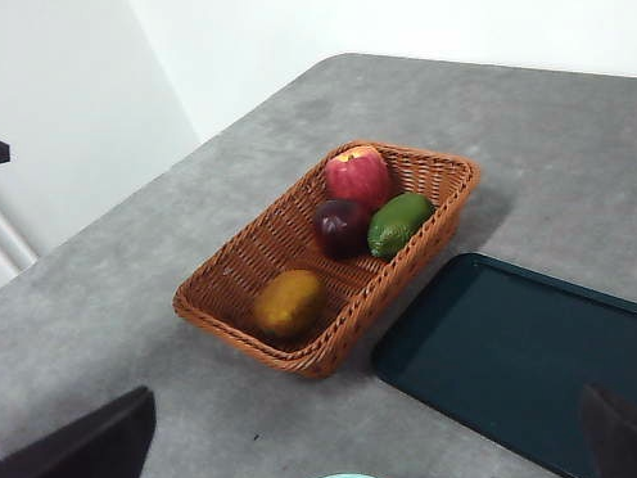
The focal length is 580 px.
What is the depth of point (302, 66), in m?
1.147
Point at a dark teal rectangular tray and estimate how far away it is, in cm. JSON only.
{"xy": [498, 346], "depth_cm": 48.6}
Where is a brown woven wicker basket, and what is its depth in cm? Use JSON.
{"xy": [275, 243], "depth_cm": 62.0}
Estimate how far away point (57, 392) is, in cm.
58.7
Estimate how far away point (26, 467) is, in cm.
8.8
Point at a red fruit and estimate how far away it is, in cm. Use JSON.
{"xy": [340, 220], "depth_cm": 57.1}
